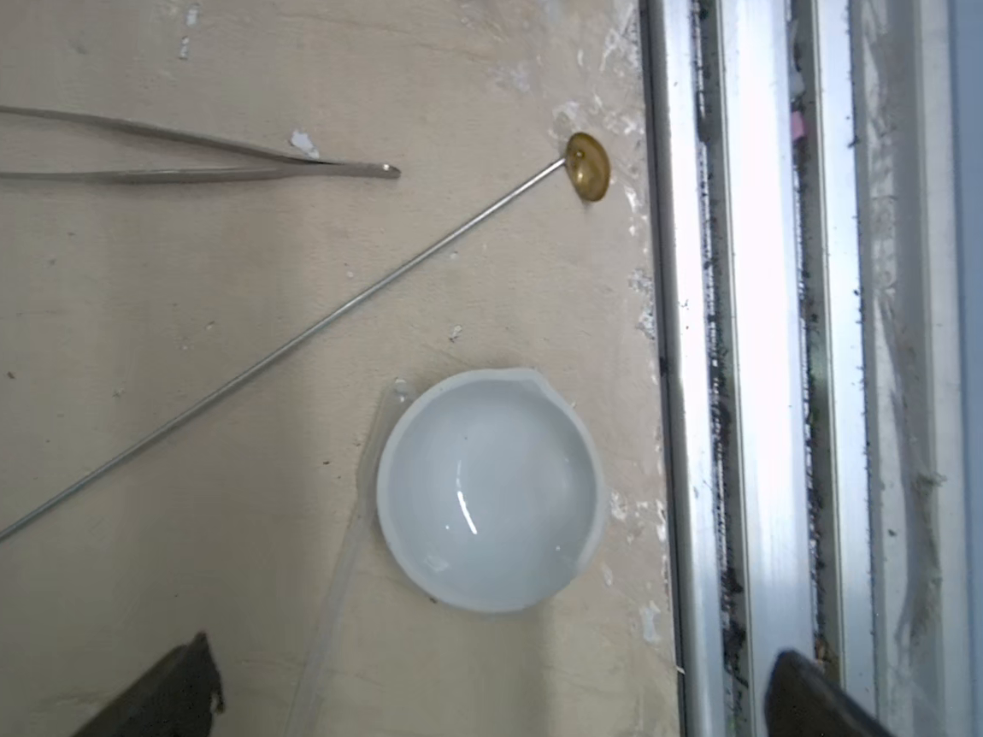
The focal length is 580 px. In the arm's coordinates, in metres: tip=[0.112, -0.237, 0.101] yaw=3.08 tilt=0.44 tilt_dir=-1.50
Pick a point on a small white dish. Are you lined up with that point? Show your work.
Small white dish: at (391, 471)
Spot straight below the gripper: (503, 517)
Gap right in the image: about -0.031 m
Gap up in the image: about 0.017 m
Image right, in the arm's axes = (cos(yaw), sin(yaw)) = (cos(3.08), sin(3.08)) = (-0.998, 0.062)
Image up, in the arm's axes = (-sin(yaw), cos(yaw)) = (-0.062, -0.998)
Move = gap right * image right + gap up * image up = -0.031 * (-0.998, 0.062) + 0.017 * (-0.062, -0.998) = (0.030, -0.019) m
Target = tip + move = (0.112, -0.237) + (0.030, -0.019) = (0.142, -0.256) m
Distance to move = sqrt(0.030^2 + (-0.019)^2) = 0.036 m
Lined up (within 0.02 m)? 0.036 >= 0.02, so no
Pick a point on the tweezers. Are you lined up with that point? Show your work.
Tweezers: at (349, 168)
Spot straight below the gripper: (503, 517)
Gap right in the image: about -0.047 m
Gap up in the image: about 0.103 m
Image right, in the arm's axes = (cos(yaw), sin(yaw)) = (cos(3.08), sin(3.08)) = (-0.998, 0.062)
Image up, in the arm's axes = (-sin(yaw), cos(yaw)) = (-0.062, -0.998)
Move = gap right * image right + gap up * image up = -0.047 * (-0.998, 0.062) + 0.103 * (-0.062, -0.998) = (0.041, -0.106) m
Target = tip + move = (0.112, -0.237) + (0.041, -0.106) = (0.153, -0.343) m
Distance to move = sqrt(0.041^2 + (-0.106)^2) = 0.114 m
Lined up (within 0.02 m)? 0.114 >= 0.02, so no
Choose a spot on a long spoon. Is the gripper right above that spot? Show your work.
Long spoon: at (272, 356)
Spot straight below the gripper: (503, 517)
Gap right in the image: about -0.074 m
Gap up in the image: about 0.048 m
Image right, in the arm's axes = (cos(yaw), sin(yaw)) = (cos(3.08), sin(3.08)) = (-0.998, 0.062)
Image up, in the arm's axes = (-sin(yaw), cos(yaw)) = (-0.062, -0.998)
Move = gap right * image right + gap up * image up = -0.074 * (-0.998, 0.062) + 0.048 * (-0.062, -0.998) = (0.071, -0.052) m
Target = tip + move = (0.112, -0.237) + (0.071, -0.052) = (0.183, -0.289) m
Distance to move = sqrt(0.071^2 + (-0.052)^2) = 0.088 m
Lined up (within 0.02 m)? 0.088 >= 0.02, so no
